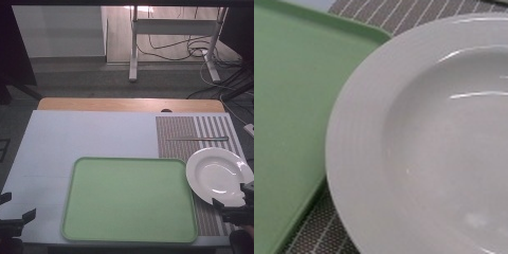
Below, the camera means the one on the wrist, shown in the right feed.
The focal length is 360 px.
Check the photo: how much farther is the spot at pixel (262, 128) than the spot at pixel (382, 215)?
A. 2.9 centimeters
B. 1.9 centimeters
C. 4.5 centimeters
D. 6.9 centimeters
D
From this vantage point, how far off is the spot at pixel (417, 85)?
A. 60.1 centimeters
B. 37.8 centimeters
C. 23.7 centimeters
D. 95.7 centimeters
C
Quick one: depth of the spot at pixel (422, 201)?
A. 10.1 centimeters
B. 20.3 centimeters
B
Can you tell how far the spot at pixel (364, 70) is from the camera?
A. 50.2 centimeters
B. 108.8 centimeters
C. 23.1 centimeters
C
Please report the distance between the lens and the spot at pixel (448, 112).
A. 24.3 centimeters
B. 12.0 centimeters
A
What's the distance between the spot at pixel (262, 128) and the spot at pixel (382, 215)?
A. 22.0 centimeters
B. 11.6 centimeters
B
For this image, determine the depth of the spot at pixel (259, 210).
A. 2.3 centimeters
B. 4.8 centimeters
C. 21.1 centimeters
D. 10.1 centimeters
C
